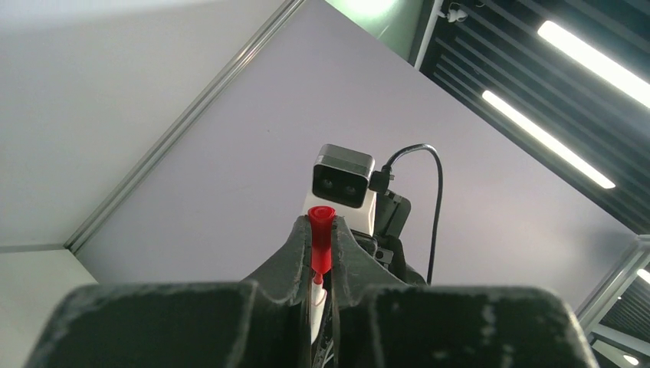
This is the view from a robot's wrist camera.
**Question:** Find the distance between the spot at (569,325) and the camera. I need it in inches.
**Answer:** 1.3 in.

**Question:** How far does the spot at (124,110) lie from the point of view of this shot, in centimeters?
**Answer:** 71.3 cm.

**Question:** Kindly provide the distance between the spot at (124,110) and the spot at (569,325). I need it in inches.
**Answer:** 33.2 in.

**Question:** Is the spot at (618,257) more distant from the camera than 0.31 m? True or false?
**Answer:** True.

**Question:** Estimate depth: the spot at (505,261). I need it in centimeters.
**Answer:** 77.0 cm.

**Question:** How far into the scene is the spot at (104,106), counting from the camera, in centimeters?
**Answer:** 66.6 cm.

